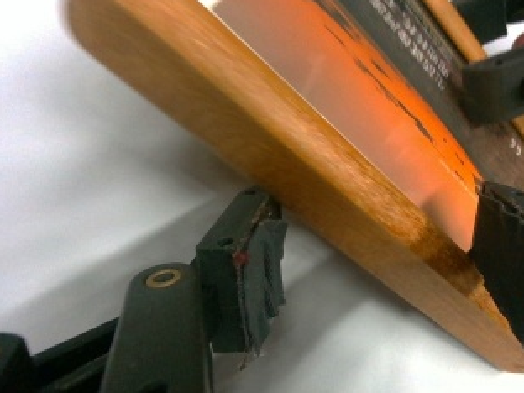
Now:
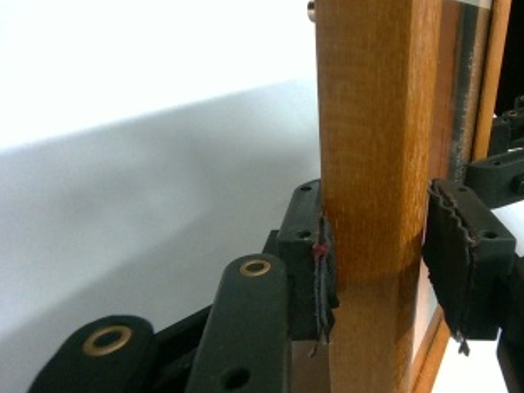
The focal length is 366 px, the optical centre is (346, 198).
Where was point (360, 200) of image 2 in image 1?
moved
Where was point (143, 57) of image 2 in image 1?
out of view
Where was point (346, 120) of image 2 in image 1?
moved
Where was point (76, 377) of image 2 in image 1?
on the gripper
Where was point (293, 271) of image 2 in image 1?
on the gripper
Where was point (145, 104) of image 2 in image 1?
out of view
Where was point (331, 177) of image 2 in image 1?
moved
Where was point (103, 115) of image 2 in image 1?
out of view
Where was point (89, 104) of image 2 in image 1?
out of view
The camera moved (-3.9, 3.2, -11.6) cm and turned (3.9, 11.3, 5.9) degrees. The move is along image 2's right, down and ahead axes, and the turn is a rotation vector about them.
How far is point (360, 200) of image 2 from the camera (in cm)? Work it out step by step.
Match in image 1: it moved, so can't triangulate
Depth ≈ 8.3 cm
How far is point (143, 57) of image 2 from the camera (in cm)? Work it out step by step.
Match in image 1: out of view, so can't triangulate
Depth ≈ 19.5 cm
